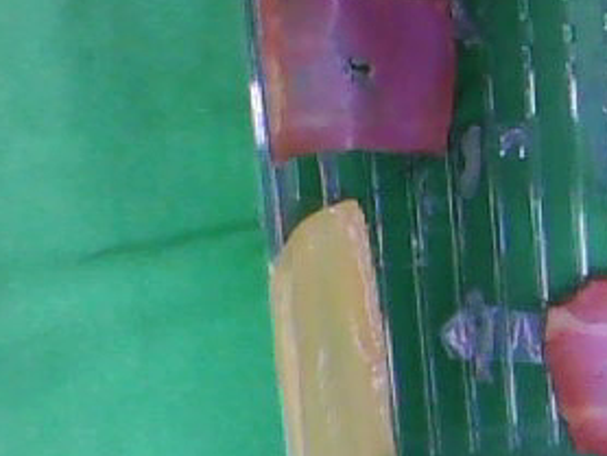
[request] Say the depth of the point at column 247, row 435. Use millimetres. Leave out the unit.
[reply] 302
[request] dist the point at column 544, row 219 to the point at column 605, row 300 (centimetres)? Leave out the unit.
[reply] 2.7
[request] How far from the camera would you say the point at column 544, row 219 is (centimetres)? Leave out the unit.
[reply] 29.1
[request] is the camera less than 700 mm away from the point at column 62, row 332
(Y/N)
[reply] Y
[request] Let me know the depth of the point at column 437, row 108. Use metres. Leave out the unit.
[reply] 0.282
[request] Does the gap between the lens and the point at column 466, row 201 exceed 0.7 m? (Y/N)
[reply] N
